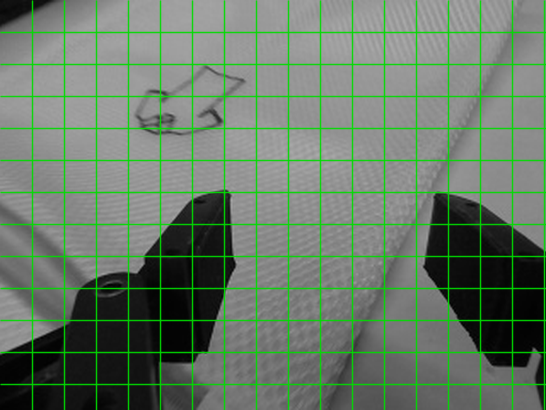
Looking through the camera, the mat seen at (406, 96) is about 8.1 inches away.
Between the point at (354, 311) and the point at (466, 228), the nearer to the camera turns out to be the point at (466, 228).
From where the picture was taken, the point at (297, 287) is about 5.1 inches away.
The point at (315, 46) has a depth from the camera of 9.8 inches.
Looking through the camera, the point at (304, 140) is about 7.6 inches away.
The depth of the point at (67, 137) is 8.7 inches.
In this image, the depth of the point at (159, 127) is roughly 8.5 inches.
